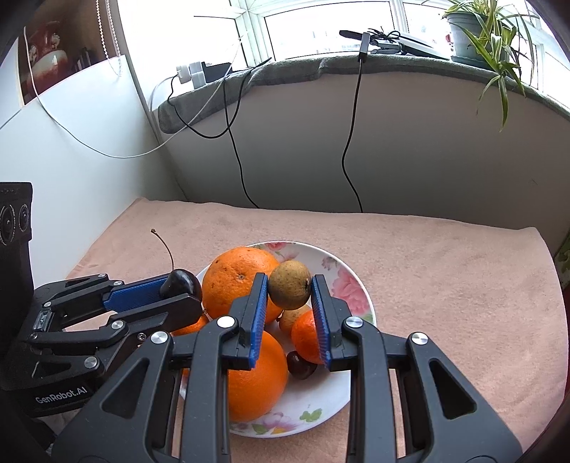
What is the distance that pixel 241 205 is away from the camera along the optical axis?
0.539 metres

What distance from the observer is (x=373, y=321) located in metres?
0.139

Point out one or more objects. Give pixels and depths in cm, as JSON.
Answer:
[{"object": "dark cherry", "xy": [301, 365], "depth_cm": 13.5}, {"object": "small brown round fruit", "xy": [289, 289], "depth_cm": 11.0}, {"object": "white flowered plate", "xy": [353, 285], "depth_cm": 16.8}]

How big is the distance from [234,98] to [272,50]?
0.845m

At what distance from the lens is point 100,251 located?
0.341 metres

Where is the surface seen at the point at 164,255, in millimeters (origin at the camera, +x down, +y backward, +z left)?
(46, -291, 185)

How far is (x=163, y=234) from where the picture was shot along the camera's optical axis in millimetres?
330

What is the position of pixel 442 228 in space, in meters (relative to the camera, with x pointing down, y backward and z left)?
(0.004, -0.219, -0.190)

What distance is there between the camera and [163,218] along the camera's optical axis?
370mm

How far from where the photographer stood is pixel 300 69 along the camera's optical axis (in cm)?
28.6

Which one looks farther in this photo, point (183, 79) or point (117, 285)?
point (183, 79)

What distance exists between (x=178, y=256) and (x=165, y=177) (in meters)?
0.383

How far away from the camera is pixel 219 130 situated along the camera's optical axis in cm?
41.1

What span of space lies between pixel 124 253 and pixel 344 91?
466 millimetres

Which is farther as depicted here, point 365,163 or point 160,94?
point 160,94

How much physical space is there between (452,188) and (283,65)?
1.190 ft

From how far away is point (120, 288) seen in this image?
10.5 centimetres

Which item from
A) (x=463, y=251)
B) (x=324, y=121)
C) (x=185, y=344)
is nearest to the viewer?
(x=185, y=344)
